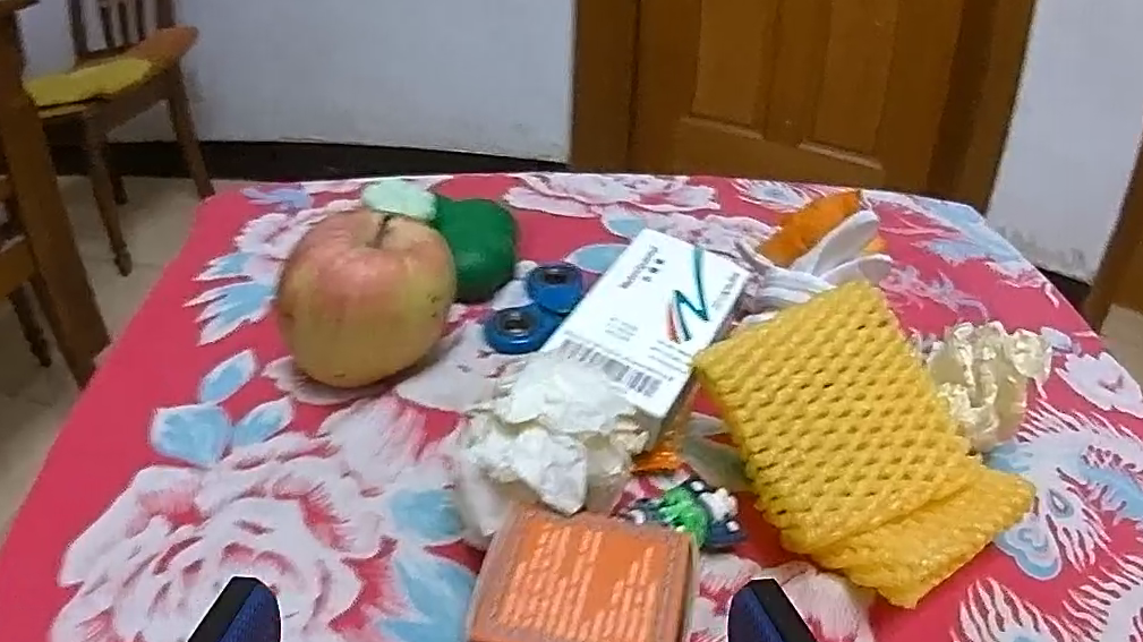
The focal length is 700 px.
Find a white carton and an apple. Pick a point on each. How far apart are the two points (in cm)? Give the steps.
White carton: pixel (660, 304), depth ≈ 25.7 cm
Apple: pixel (365, 293), depth ≈ 25.1 cm
Offset across the image ≈ 11.0 cm
Depth offset = 25.7 − 25.1 = 0.6 cm
Total distance = √(offset across the image² + depth offset²) = √(11.0² + 0.6²) = 11.0 cm
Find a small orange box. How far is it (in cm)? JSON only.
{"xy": [579, 619], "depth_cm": 15.7}
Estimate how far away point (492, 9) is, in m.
1.390
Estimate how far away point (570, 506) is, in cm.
17.9
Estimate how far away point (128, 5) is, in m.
1.433
